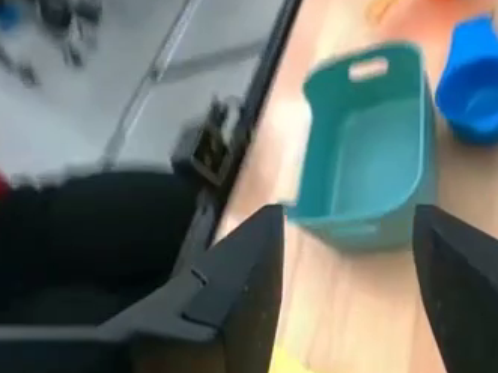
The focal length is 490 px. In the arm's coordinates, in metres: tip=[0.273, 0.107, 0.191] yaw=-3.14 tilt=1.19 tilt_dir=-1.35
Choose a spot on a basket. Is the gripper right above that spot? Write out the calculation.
Basket: pixel (366, 149)
Where the gripper would land: below the picture
Gap right in the picture ≈ -0.064 m
Gap up in the picture ≈ 0.222 m
Picture right, in the arm's axes = (cos(yaw), sin(yaw)) = (cos(-3.14), sin(-3.14)) = (-1.000, -0.002)
Picture up, in the arm's axes = (-sin(yaw), cos(yaw)) = (0.002, -1.000)
Move = gap right * picture right + gap up * picture up = -0.064 * (-1.000, -0.002) + 0.222 * (0.002, -1.000) = (0.064, -0.222) m
Target = tip + move = (0.273, 0.107) + (0.064, -0.222) = (0.337, -0.115) m
Distance to move = sqrt(0.064^2 + (-0.222)^2) = 0.231 m
Lined up (within 0.02 m)? 0.231 >= 0.02, so no
